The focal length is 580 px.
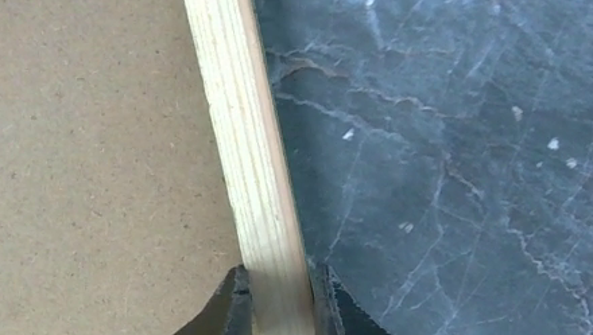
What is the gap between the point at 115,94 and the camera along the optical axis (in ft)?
0.479

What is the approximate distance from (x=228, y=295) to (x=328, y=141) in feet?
0.191

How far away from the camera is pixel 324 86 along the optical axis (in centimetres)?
15.7

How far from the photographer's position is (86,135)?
14.7 centimetres

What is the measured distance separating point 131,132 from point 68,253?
3.6 centimetres

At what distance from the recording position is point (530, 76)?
15.6 centimetres

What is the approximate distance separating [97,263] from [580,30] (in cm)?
14.0

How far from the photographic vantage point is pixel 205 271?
0.155m

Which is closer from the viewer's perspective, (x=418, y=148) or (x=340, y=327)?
(x=340, y=327)

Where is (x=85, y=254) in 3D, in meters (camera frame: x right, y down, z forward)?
(-0.055, 0.023, 0.150)

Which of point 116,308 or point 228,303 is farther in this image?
point 116,308

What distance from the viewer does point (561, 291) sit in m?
0.163

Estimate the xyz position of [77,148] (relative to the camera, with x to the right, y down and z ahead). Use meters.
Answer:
(-0.055, -0.005, 0.147)

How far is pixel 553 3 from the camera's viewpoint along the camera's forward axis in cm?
15.3

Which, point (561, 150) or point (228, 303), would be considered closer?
point (228, 303)

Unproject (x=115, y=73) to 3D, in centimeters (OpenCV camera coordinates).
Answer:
(-4.5, -2.3, 14.5)

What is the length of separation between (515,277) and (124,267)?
108 millimetres

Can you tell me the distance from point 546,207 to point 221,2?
0.334ft

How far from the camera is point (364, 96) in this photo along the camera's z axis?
0.157 meters

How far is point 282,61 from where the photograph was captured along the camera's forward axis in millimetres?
156

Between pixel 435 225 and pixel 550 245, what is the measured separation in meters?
0.033
